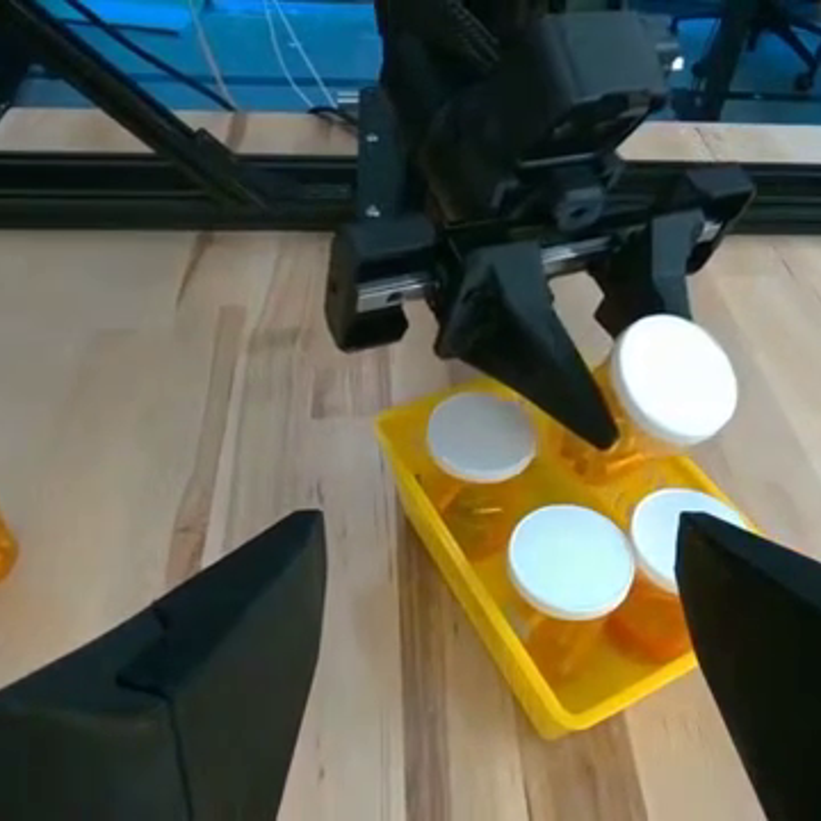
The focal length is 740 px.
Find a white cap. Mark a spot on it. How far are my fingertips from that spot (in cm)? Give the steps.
Where the fingertips would meet: pixel (515, 536), depth ≈ 10.9 cm
White cap: pixel (573, 568), depth ≈ 25.6 cm
Ahead = object depth − fingertip depth = 25.6 − 10.9 = 14.7 cm
Right of the fingertips ≈ 3.4 cm
Down from the fingertips ≈ 3.6 cm
Straight-line distance = √(ahead² + right² + down²) = √(14.7² + 3.4² + 3.6²) = 15.5 cm
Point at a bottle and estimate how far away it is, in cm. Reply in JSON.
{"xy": [482, 432], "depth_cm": 29.9}
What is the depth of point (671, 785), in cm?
27.3
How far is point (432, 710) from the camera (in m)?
0.288
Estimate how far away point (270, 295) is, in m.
0.463
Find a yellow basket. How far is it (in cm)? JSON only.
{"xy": [573, 705], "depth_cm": 26.6}
